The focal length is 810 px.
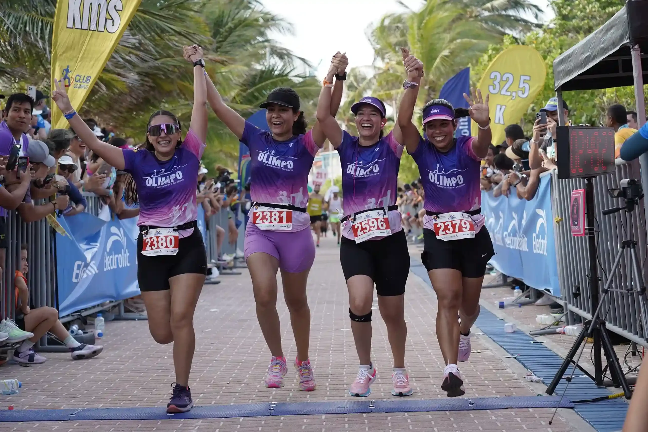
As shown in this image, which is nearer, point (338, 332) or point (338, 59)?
point (338, 59)

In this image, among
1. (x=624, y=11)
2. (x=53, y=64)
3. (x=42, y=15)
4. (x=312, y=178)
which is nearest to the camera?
(x=624, y=11)

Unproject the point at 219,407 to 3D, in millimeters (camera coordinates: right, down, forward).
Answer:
(-758, 1381, 5832)

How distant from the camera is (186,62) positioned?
64.6 ft

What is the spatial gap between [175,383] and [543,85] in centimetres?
976

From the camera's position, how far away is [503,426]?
5086 millimetres

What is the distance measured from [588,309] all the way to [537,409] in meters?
2.87

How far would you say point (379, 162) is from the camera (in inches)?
237

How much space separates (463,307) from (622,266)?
1.54m

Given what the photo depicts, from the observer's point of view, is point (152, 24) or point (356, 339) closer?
point (356, 339)

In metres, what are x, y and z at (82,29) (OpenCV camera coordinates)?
(-2.77, -2.14, 9.28)

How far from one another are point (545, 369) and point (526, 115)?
2051 cm

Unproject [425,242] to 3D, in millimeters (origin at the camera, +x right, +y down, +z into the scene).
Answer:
(772, 205, 6125)

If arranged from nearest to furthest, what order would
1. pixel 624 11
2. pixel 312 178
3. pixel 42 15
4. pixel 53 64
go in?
pixel 624 11
pixel 53 64
pixel 42 15
pixel 312 178

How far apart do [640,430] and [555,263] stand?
7129 mm

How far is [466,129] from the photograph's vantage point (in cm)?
1590

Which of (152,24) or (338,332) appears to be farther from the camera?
(152,24)

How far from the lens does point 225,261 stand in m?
19.7

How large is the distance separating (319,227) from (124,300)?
65.3 ft

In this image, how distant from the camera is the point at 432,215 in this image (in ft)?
20.0

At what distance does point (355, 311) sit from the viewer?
6023mm

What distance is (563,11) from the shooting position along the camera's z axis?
2861 centimetres

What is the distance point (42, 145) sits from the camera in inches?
320
